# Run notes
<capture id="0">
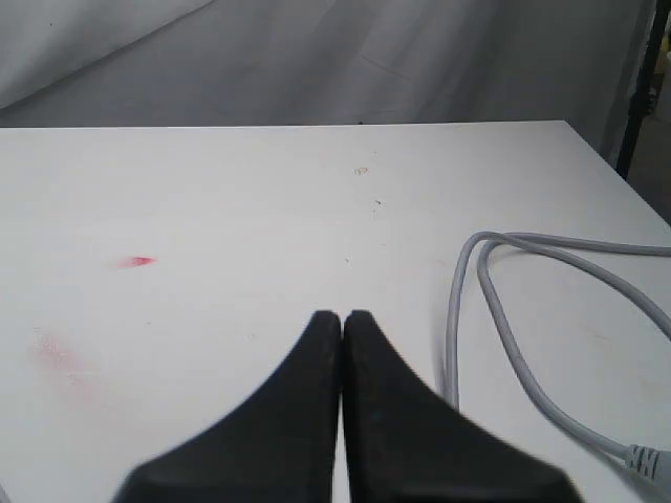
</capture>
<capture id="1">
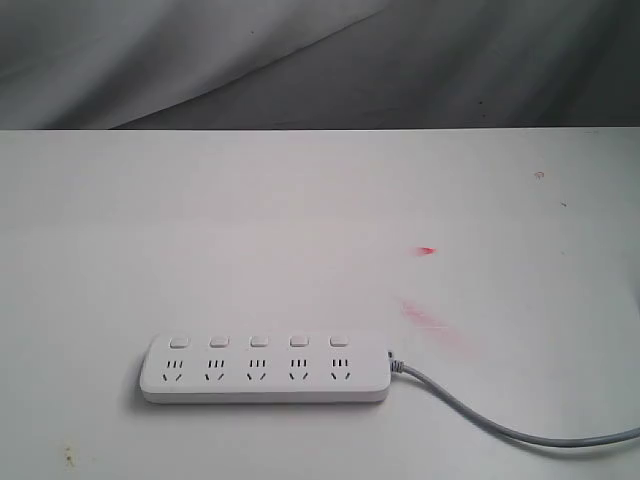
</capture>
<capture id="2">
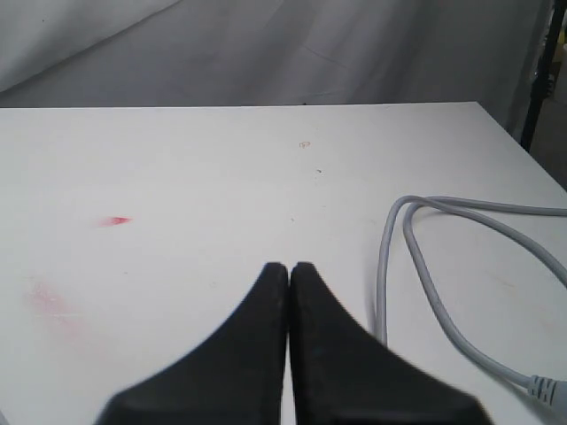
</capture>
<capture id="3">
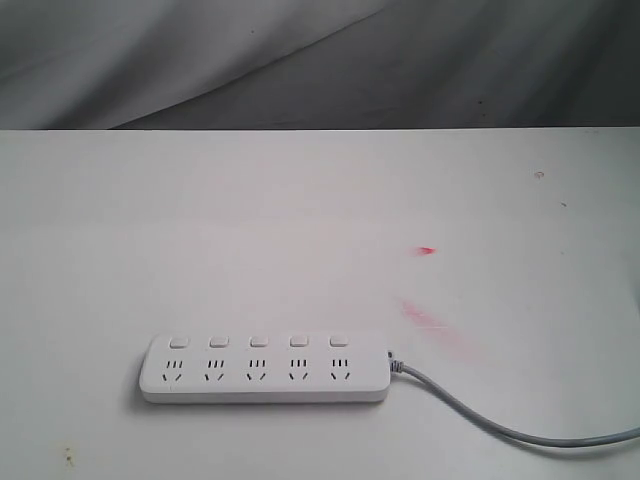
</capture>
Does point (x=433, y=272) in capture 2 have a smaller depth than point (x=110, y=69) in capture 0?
yes
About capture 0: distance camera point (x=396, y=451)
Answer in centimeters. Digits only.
6.1
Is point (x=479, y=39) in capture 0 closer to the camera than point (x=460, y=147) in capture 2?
no
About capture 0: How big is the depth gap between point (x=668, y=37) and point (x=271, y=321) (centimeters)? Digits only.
44.8
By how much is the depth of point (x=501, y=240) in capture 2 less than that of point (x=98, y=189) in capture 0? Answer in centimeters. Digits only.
11.9
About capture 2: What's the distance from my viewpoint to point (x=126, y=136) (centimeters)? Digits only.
58.2
